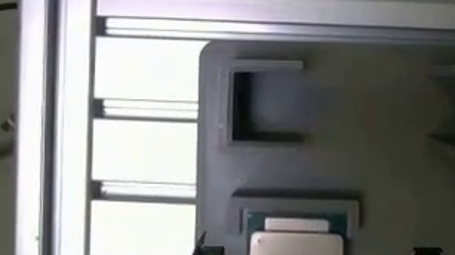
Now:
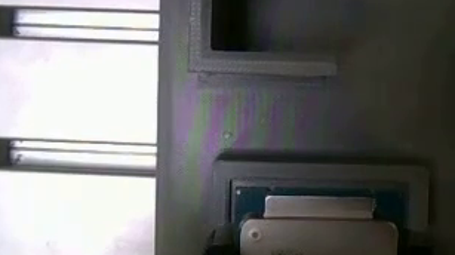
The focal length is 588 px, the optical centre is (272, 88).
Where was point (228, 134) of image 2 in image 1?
[240, 179]
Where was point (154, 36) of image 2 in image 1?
[195, 115]
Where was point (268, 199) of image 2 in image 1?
[267, 219]
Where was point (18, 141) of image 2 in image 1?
[109, 182]
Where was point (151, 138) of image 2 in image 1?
[193, 180]
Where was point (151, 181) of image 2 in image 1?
[193, 207]
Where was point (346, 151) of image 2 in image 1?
[311, 189]
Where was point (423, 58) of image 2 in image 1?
[357, 132]
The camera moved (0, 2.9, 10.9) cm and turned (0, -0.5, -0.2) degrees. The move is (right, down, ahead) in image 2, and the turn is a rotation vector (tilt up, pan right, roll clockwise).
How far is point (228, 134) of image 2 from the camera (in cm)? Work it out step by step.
Same point in image 1: (240, 179)
Lens distortion: small
Without the rotation = (240, 179) rotated by (0, 0.5, 0.2) degrees = (245, 179)
Disparity in y = 179 - 134 = 45 px
Pixels from centre = 179 - 88 = 91 px
Depth = (focal length * move down - pixels from centre * move ahead) / disparity = (588 * 2.9 - 91 * 10.9) / 45 = (1705.2 - 991.9) / 45 = 713.3 / 45 = 15.9 cm
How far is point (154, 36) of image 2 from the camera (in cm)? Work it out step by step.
Same point in image 1: (195, 115)
Lens distortion: small
Without the rotation = (195, 115) rotated by (0, 0.5, 0.2) degrees = (200, 115)
Disparity in y = 115 - 36 = 79 px
Pixels from centre = 115 - 88 = 27 px
Depth = (focal length * move down - pixels from centre * move ahead) / disparity = (588 * 2.9 - 27 * 10.9) / 79 = (1705.2 - 294.3) / 79 = 1410.9 / 79 = 17.9 cm
